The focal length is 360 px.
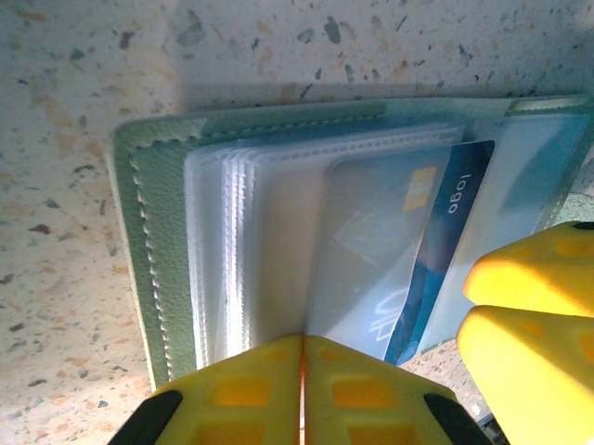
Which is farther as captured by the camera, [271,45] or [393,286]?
[393,286]

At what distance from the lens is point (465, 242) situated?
119mm

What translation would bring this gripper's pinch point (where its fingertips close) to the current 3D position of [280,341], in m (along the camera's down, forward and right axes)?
(-0.007, -0.010, -0.005)

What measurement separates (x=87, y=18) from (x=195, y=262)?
0.138 feet

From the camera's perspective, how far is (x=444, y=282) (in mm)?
123

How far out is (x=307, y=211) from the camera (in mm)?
72

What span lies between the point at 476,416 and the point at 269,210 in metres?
0.30

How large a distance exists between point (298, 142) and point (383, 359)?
0.297ft

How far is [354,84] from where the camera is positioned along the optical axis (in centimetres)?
7.7

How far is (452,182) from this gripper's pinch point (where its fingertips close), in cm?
6.0

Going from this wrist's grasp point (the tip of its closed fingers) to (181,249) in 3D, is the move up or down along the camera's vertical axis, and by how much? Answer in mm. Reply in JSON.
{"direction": "up", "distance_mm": 29}

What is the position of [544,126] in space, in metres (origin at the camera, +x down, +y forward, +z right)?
(-0.030, 0.111, 0.077)

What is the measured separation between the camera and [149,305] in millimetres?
69

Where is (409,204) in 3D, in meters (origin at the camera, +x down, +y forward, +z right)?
(-0.004, 0.089, 0.028)

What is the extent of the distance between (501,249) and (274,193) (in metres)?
0.08

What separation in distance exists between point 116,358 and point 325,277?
51 millimetres

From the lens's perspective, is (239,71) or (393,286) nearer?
(239,71)

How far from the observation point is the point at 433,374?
188 millimetres

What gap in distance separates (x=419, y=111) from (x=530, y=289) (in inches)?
2.50

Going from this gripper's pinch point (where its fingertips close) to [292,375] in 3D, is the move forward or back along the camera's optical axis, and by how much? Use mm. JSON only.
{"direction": "back", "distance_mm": 24}

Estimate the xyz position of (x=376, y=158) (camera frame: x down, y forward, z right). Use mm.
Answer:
(-13, 75, 17)

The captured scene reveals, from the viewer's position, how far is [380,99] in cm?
8.1

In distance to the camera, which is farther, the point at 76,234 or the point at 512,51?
the point at 512,51

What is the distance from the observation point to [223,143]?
0.06 metres

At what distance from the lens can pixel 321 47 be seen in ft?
0.23
